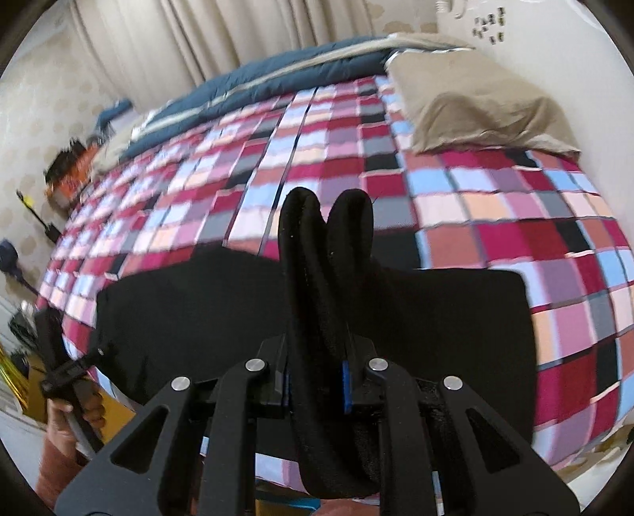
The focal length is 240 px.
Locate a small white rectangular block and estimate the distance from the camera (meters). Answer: I can't find the small white rectangular block in this picture.
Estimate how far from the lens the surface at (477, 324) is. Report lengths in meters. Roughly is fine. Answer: 0.18 meters
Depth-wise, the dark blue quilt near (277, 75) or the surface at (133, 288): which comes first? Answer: the surface at (133, 288)
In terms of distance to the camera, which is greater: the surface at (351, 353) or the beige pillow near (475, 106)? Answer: the beige pillow near (475, 106)
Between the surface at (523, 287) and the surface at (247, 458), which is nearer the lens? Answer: the surface at (247, 458)
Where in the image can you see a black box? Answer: I don't see a black box.
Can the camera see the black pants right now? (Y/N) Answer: Y
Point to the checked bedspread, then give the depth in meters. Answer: (495, 206), 0.26 meters
